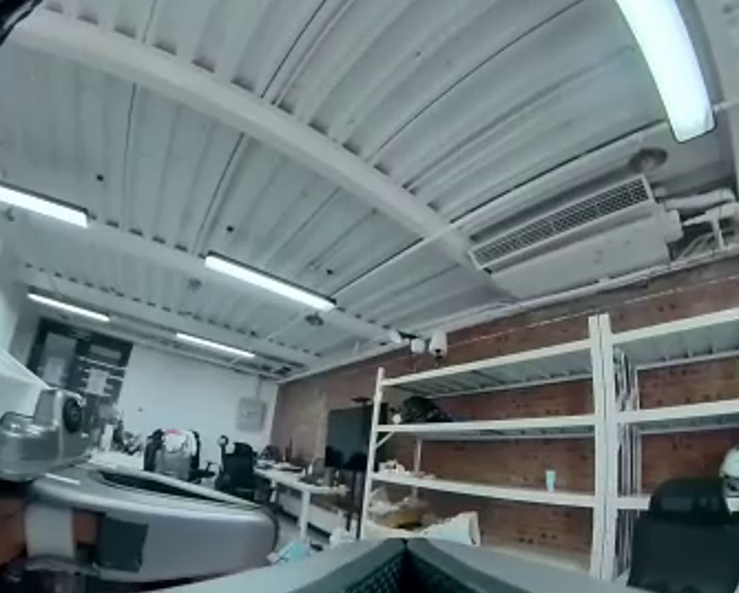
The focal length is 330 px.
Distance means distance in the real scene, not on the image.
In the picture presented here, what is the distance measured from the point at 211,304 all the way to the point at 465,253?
386.1cm

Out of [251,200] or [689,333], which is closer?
[689,333]

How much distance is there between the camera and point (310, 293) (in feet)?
10.857

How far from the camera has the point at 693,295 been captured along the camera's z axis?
1.786 metres

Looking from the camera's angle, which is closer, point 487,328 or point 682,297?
point 682,297

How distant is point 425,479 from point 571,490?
44.94 inches

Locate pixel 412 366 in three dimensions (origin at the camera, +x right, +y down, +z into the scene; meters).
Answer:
(0.511, 0.820, 3.908)

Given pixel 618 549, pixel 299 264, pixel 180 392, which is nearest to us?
pixel 618 549

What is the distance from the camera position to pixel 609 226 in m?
1.928

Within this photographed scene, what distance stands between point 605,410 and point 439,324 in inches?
100.04

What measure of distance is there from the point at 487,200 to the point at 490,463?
214.6 centimetres

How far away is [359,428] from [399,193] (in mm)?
2557

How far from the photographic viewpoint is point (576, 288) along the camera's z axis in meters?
2.435

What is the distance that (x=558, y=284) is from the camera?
249.5 centimetres

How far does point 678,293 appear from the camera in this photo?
6.185ft

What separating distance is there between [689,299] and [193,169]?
12.368 ft

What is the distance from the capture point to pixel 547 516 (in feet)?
6.234

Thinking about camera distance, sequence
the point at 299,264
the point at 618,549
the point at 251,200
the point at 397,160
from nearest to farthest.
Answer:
the point at 618,549, the point at 397,160, the point at 251,200, the point at 299,264

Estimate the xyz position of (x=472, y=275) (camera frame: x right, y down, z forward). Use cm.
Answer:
(98.3, -22.5, 319.0)

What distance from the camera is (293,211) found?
284.5 cm

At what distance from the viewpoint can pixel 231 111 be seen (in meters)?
1.791

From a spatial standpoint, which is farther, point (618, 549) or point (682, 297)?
point (682, 297)

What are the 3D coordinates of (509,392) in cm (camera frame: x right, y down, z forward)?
(122.3, 80.3, 266.3)
